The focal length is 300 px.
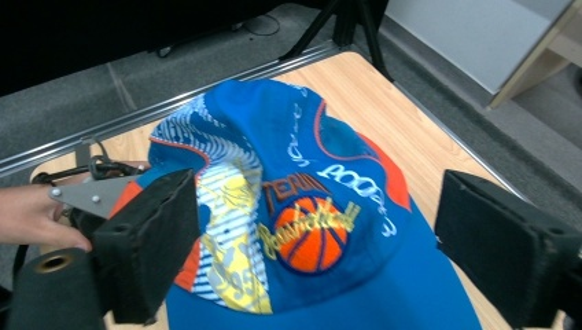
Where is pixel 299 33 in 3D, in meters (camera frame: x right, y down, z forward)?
(0.057, -0.737, 1.661)

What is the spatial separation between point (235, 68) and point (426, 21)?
3.182 feet

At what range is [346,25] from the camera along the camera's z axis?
146.9 cm

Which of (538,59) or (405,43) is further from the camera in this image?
(405,43)

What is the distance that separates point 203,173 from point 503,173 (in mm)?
1367

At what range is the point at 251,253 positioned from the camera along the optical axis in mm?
131

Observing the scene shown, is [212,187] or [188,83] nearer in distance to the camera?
[212,187]

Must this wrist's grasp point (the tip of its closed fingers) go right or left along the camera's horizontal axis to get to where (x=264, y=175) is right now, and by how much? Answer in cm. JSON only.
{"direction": "left", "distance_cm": 2.0}

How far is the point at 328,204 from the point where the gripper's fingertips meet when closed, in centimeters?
1.4

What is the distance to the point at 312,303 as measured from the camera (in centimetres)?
12.6

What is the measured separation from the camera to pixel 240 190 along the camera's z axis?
14.0 centimetres

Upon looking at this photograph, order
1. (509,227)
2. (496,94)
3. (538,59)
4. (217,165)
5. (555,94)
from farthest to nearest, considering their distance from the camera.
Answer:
1. (555,94)
2. (496,94)
3. (538,59)
4. (217,165)
5. (509,227)

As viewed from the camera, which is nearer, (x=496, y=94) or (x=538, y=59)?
(x=538, y=59)

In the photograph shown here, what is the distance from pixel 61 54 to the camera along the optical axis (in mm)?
1199

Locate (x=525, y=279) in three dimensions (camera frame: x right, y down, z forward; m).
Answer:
(0.050, 0.024, 0.063)

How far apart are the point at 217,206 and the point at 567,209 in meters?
1.446

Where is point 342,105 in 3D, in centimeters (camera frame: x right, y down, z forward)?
(9.2, -10.6, 52.3)

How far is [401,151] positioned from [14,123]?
1.566 m

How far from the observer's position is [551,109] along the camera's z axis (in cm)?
138.4

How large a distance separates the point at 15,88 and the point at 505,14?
2.009 m

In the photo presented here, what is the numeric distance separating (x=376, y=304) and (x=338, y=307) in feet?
0.057

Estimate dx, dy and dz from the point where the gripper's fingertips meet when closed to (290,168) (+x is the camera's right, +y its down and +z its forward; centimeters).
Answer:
(-0.9, -0.7, 2.0)

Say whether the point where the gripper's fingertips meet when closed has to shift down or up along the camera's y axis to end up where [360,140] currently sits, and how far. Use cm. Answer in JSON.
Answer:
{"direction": "up", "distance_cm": 2.4}

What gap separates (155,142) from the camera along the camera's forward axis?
0.658ft

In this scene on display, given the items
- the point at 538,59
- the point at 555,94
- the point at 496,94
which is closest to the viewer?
the point at 538,59

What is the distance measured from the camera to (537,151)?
1.243m

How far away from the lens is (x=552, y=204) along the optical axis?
43.94 inches
